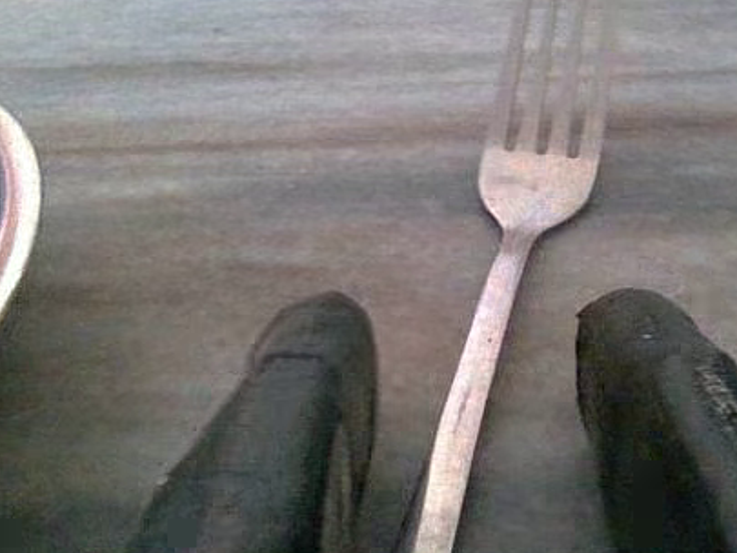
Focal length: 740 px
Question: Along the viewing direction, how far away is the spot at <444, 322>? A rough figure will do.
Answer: About 11 centimeters

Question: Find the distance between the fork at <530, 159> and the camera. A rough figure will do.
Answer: About 14 centimeters

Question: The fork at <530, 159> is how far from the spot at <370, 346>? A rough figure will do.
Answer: About 6 centimeters

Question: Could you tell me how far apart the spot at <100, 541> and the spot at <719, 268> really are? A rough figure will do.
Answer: About 10 centimeters

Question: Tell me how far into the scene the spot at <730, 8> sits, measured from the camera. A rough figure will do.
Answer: About 18 centimeters

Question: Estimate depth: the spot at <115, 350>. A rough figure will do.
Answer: About 12 centimeters

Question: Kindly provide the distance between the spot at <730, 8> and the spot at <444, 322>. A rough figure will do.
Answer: About 13 centimeters

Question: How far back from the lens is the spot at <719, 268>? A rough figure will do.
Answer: About 12 centimeters

